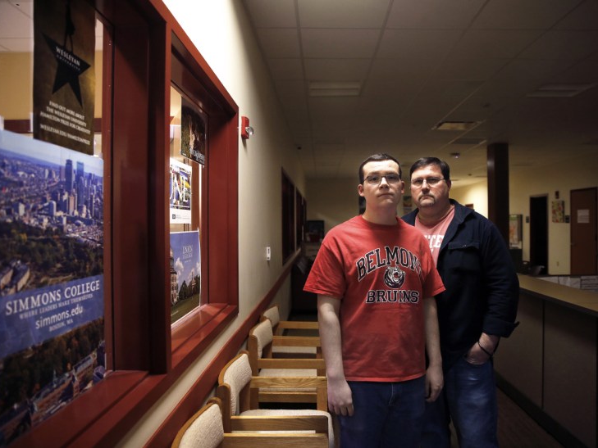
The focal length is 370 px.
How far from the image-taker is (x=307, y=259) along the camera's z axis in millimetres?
7534

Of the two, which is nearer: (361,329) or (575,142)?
(361,329)

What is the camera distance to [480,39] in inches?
117

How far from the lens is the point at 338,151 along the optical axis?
7.84 m

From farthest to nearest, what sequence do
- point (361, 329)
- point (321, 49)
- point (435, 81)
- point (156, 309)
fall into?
point (435, 81) > point (321, 49) > point (361, 329) > point (156, 309)

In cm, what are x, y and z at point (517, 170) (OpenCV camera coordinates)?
(640, -156, 1087)

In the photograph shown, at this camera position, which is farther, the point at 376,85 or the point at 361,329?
the point at 376,85

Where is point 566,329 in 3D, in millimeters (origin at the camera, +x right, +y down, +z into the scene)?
(1762, 697, 2439)

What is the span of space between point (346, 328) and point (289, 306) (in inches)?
177

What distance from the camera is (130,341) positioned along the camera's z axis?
109 centimetres

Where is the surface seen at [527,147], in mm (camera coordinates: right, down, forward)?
(4545, -1531, 7359)

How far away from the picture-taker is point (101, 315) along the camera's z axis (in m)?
0.99

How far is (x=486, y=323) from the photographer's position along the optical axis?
5.29 ft

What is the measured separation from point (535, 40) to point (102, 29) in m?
3.29

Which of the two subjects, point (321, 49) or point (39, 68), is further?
point (321, 49)

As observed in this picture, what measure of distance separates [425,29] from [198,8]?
1.99 meters

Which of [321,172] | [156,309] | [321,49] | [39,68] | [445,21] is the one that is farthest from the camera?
[321,172]

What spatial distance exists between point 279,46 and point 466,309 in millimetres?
2550

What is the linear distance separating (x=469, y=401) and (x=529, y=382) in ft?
5.03

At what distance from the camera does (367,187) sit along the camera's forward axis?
1465 mm

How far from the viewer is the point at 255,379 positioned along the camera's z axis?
1999 mm

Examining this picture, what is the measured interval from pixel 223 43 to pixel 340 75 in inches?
81.7

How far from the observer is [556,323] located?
2.54 metres
